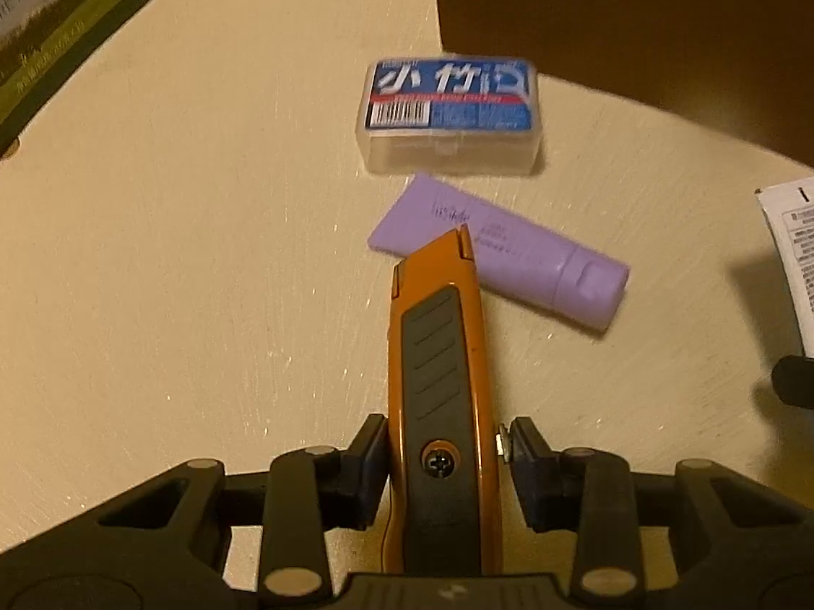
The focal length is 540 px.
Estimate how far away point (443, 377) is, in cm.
14.7
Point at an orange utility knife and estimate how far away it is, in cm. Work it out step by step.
Location: (441, 426)
Opposite edges: (388, 401), (490, 401)
Span in pixels = 490 - 388 = 102 px
Real span ~ 2.8 cm
Distance from the camera = focal length * real span / span in pixels = 540 * 2.8 / 102 = 14.8 cm
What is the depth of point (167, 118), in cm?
28.9
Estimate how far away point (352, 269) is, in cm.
23.9
